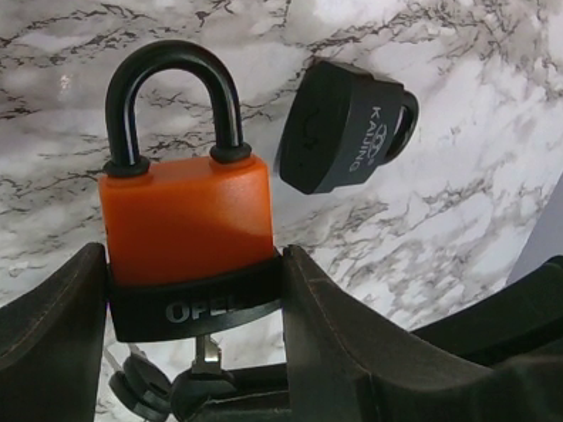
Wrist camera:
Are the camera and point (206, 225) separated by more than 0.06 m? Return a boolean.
true
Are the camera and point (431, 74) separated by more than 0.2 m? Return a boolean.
true
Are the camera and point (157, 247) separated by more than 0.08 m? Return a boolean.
true
